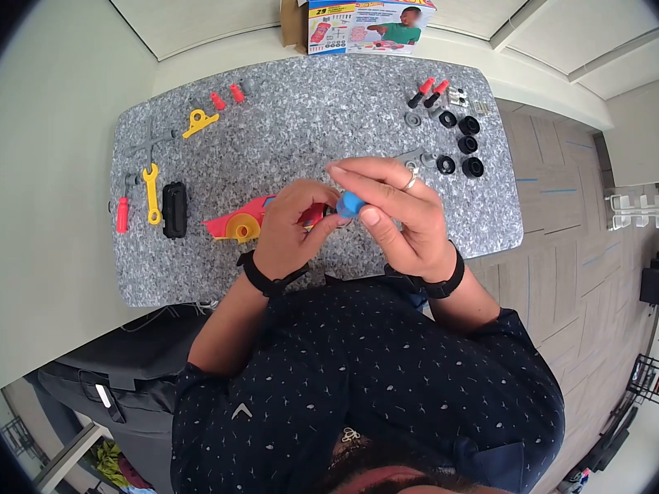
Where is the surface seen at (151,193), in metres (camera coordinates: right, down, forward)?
(-0.383, -0.113, 0.435)

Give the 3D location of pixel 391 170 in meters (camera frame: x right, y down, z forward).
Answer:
(0.054, -0.067, 0.209)

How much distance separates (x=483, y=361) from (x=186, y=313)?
120.3 cm

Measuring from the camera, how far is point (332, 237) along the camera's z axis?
0.47m

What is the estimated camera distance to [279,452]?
0.542 feet

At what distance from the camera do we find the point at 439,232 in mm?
214

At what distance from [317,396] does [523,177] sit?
5.360ft

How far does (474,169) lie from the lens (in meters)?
0.46

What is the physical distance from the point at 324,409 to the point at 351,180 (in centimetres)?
20.6

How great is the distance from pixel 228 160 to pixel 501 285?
146.7 cm

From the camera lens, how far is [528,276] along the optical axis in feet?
3.96

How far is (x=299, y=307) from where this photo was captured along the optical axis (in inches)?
15.69

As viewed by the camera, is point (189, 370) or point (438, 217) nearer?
point (438, 217)

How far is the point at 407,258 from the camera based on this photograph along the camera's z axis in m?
0.23

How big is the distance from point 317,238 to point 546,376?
0.35 m

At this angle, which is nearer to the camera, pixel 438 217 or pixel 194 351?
pixel 438 217

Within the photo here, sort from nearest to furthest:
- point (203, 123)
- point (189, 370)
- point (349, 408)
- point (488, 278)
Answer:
point (349, 408)
point (189, 370)
point (203, 123)
point (488, 278)

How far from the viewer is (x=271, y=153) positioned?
0.46m

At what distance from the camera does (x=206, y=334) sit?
13.22 inches

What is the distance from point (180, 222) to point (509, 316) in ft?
2.07

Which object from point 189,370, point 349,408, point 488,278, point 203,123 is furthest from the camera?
point 488,278

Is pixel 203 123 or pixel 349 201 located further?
pixel 203 123

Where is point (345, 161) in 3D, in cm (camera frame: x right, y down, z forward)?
(1.4, -7.7, 21.8)
